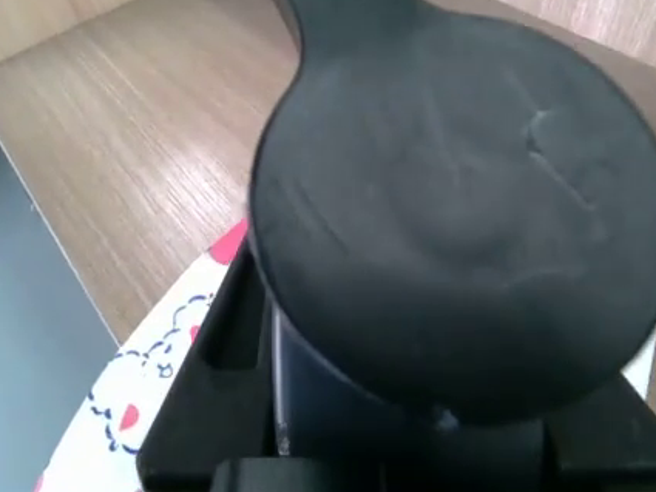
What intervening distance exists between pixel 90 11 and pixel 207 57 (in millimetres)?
191

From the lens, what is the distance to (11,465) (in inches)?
39.96

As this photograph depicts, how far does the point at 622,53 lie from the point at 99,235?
0.49m

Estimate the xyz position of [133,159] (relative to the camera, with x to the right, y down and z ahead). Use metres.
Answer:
(-0.170, -0.076, 0.440)

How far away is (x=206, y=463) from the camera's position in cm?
6.9

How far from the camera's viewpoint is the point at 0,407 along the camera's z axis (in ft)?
3.57

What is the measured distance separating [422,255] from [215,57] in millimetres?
522

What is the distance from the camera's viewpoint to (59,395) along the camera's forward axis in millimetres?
1100

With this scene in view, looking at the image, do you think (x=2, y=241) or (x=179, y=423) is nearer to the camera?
(x=179, y=423)

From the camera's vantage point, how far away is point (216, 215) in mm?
389

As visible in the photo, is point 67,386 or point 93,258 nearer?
point 93,258

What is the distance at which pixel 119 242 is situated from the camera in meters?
0.39

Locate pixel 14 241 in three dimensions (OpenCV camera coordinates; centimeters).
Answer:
(-86.1, -1.2, 137.7)

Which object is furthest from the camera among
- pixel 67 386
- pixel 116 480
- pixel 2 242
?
pixel 2 242

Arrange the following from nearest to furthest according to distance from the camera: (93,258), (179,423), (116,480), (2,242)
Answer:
(179,423)
(116,480)
(93,258)
(2,242)

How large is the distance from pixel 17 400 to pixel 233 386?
1258mm

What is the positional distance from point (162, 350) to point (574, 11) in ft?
1.60

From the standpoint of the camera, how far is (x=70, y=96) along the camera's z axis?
51.0cm

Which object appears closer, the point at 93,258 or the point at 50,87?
the point at 93,258

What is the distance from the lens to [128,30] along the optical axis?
1.880 feet

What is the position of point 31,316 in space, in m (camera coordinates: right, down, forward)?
(-0.725, 0.174, 1.229)

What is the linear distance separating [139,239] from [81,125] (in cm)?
17.3

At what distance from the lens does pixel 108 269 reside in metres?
0.37
